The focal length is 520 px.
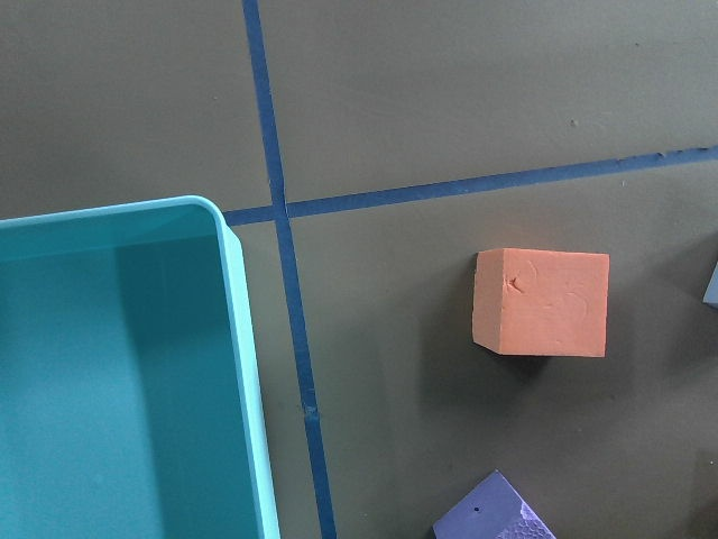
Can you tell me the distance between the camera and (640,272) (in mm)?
363

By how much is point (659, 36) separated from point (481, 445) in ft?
1.014

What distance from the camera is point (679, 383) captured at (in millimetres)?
366

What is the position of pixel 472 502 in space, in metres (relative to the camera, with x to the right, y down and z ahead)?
(0.075, 0.152, 0.345)

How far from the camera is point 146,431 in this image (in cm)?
34.0

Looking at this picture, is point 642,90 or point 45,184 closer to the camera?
point 45,184

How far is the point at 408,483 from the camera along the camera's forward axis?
0.354 meters

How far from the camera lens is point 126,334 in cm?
33.9

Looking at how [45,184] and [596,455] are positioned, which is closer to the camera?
[45,184]

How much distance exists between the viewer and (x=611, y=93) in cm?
36.0

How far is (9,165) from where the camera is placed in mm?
333

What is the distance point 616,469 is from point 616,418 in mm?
36

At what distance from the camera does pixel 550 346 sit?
0.299 metres

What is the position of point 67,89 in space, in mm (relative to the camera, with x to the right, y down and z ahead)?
(-188, -118, 335)

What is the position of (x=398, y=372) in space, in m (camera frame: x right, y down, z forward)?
(0.026, 0.067, 0.353)

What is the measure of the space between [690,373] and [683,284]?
6.3cm

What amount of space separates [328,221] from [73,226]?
0.497 ft

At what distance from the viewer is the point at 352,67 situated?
1.141 ft

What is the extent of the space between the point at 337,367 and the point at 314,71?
19.8cm

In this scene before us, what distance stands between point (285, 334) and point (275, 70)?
0.174m
